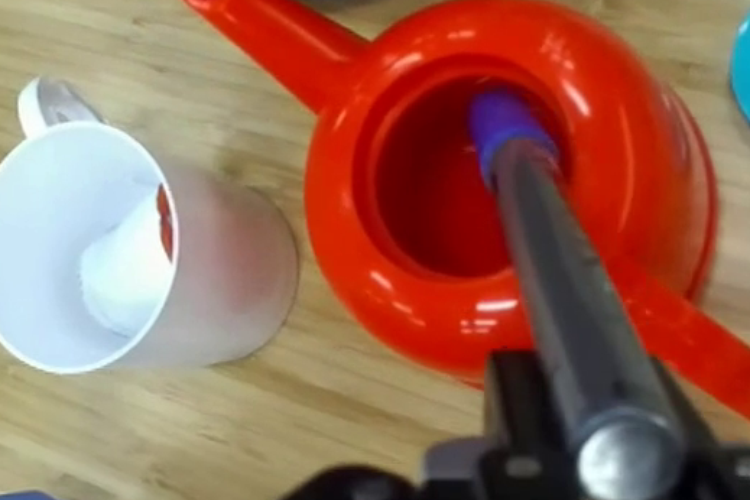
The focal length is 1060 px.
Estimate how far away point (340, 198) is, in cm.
26.8
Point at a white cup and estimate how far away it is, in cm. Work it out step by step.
Location: (98, 299)
Endpoints: (58, 373), (178, 162)
Apparent size = sqrt((178 - 58)^2 + (373 - 162)^2) = 243 px
True size: about 6.9 cm
Distance from the camera = focal length * true size / apparent size = 1060 * 6.9 / 243 = 30.1 cm
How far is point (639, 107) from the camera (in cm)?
24.8
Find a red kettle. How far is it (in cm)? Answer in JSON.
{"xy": [408, 242], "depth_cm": 27.4}
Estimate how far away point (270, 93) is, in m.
0.377
